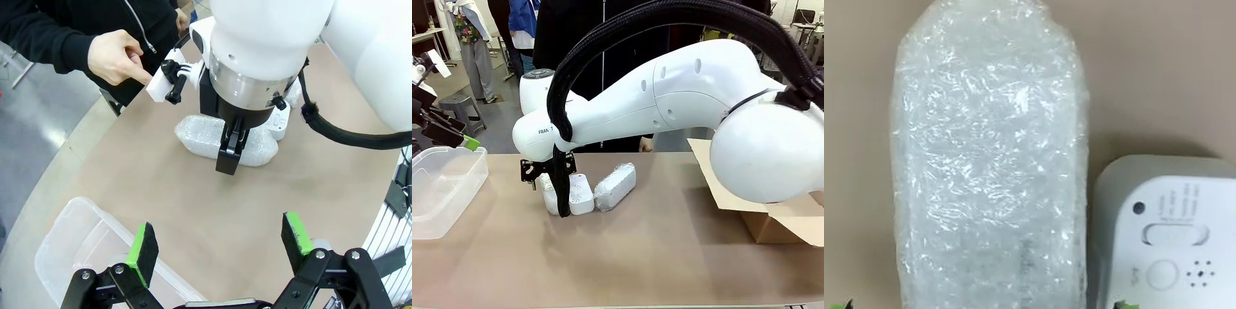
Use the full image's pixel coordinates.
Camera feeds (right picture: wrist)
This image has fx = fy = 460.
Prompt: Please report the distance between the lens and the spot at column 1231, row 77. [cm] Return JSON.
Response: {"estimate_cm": 19.5}

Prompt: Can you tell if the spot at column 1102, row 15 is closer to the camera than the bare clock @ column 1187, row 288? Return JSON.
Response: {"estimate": false}

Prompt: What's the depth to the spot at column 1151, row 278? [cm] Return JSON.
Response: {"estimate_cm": 15.9}

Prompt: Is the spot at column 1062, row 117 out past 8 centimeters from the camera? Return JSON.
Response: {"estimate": true}

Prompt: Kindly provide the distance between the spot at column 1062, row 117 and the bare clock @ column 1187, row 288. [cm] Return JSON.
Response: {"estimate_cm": 8.7}

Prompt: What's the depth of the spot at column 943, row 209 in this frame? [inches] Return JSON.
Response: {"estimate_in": 4.7}

